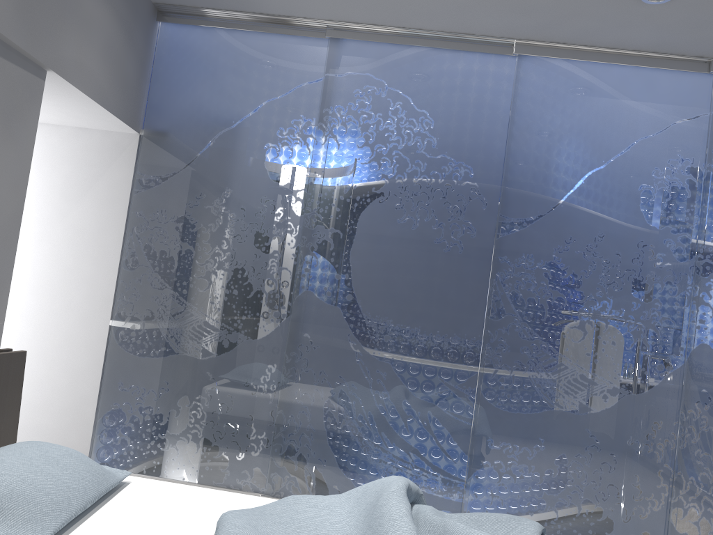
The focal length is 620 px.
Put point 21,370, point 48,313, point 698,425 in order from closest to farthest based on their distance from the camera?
1. point 21,370
2. point 698,425
3. point 48,313

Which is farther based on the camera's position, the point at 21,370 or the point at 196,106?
the point at 196,106

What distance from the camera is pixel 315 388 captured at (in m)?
3.41

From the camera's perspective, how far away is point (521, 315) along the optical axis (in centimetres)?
334

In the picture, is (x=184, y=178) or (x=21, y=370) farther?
(x=184, y=178)

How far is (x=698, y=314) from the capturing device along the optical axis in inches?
128

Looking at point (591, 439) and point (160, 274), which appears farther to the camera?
point (160, 274)

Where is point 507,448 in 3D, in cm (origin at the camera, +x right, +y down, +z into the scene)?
(81, 97, 329)

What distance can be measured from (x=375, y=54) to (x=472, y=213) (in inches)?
41.9

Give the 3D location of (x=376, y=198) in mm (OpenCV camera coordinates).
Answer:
(111, -385, 3463)

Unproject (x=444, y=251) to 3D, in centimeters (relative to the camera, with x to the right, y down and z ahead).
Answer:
(49, -9, 342)

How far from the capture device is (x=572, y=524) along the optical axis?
3244mm

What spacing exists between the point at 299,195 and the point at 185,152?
0.71 metres

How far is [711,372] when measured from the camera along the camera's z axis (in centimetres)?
323

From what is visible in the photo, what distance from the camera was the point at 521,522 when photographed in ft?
6.87

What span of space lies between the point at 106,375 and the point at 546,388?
245 centimetres

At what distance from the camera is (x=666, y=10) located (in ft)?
9.60

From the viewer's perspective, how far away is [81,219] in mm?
3623

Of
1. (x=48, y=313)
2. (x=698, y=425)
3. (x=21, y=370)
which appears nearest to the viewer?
(x=21, y=370)

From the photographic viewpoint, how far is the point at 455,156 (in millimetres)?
3449

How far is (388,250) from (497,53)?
1.27 meters

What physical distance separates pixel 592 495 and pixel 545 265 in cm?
124

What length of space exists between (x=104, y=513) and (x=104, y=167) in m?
2.29
